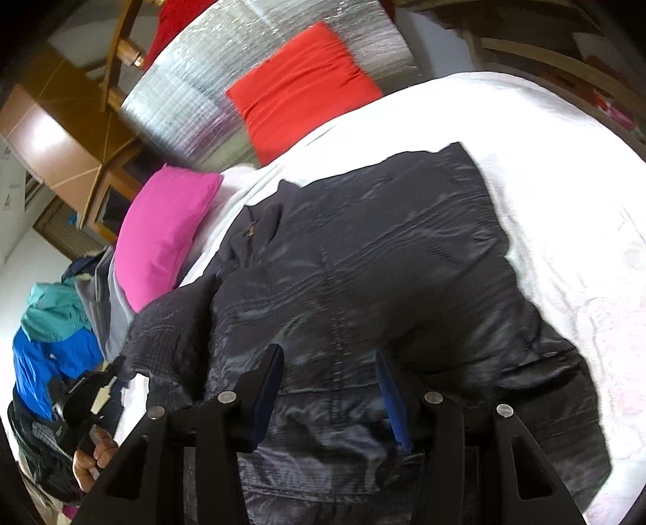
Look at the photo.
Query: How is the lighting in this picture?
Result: Bright and fairly even.
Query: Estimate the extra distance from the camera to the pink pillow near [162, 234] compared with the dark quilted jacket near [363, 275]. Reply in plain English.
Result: Just about 25.2 centimeters.
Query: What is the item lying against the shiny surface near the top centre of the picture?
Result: It is a red pillow.
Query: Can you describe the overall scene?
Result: A dark jacket is spread out on a white-covered bed, with black gripper jaws reaching in from the bottom edge. Colourful pillows and a shiny silver panel lie beyond it, and a pile of clothes sits to the left. Part of a person's hand also shows near the lower left.
